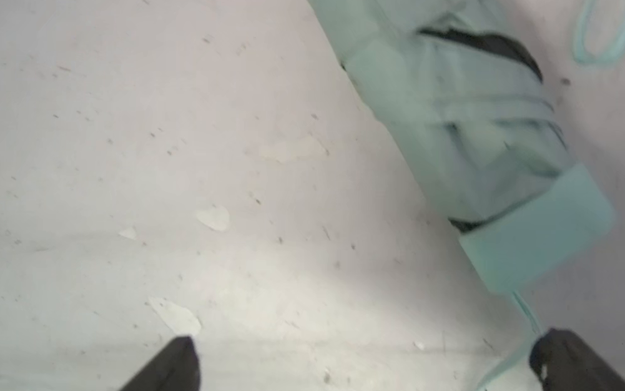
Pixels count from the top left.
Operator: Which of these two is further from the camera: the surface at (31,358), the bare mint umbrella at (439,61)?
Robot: That's the surface at (31,358).
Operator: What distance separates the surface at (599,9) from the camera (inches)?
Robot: Around 6.4 inches.
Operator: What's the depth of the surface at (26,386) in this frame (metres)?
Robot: Around 0.244 metres.
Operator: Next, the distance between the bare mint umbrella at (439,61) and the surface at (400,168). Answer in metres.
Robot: Roughly 0.054 metres.
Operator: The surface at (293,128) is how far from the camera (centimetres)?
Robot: 20.4 centimetres from the camera.
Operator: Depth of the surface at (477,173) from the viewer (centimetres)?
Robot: The camera is 15.2 centimetres from the surface at (477,173).
